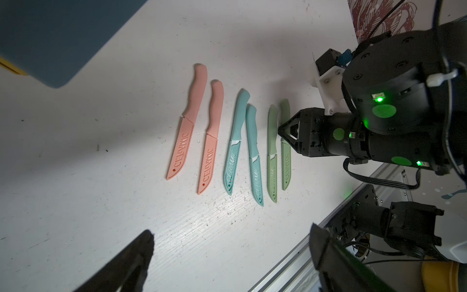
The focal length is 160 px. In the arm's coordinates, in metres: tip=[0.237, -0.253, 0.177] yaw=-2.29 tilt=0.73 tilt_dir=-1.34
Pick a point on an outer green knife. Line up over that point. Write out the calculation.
Outer green knife: pixel (273, 110)
Spot straight below the gripper: (180, 190)
Error right in the picture ≈ 0.175 m
Error up in the picture ≈ 0.136 m
Picture right, in the arm's axes = (cos(yaw), sin(yaw)) = (cos(-2.29), sin(-2.29)) = (-0.659, -0.752)
Picture up, in the arm's axes = (-sin(yaw), cos(yaw)) = (0.752, -0.659)
Move = error right · picture right + error up · picture up = 0.175 · (-0.659, -0.752) + 0.136 · (0.752, -0.659) = (-0.013, -0.221) m
New position = tip + move = (0.237, -0.253) + (-0.013, -0.221) = (0.224, -0.474) m
Distance to move = √((-0.013)² + (-0.221)²) = 0.221 m
Lined up before moving (within 0.02 m)? 0.221 ≥ 0.02, so no
